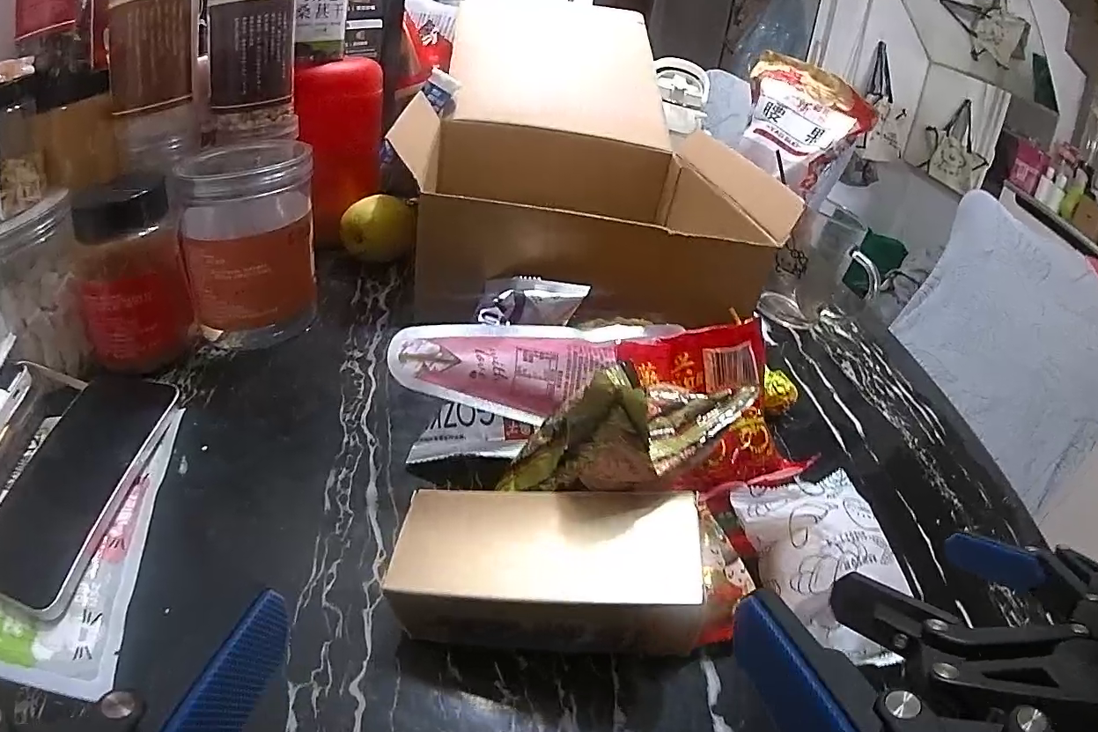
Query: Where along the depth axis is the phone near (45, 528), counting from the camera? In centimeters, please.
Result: 17.5cm
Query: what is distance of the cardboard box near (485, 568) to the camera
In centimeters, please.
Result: 16.5cm
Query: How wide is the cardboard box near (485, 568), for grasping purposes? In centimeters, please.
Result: 5.3cm
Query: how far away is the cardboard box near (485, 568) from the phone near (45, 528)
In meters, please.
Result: 0.202m
